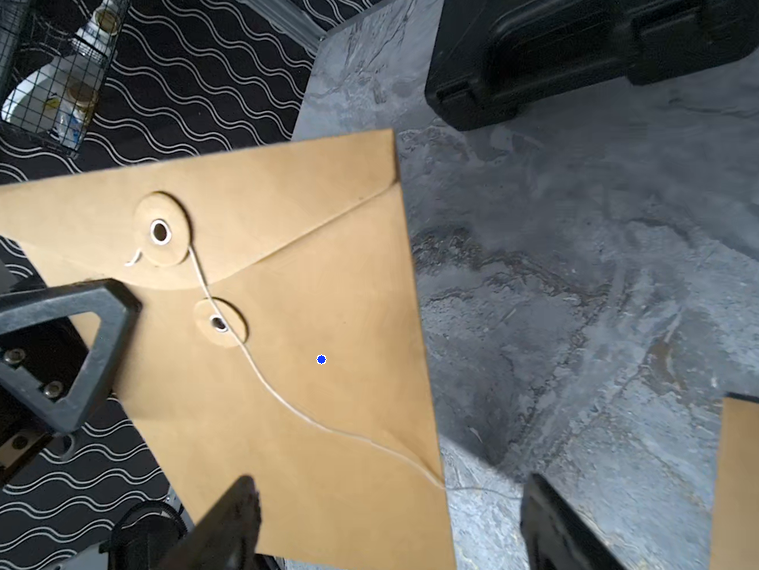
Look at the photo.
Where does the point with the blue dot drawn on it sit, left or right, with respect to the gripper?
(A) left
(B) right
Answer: A
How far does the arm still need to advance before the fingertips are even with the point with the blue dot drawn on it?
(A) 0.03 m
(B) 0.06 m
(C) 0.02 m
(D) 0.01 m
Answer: B
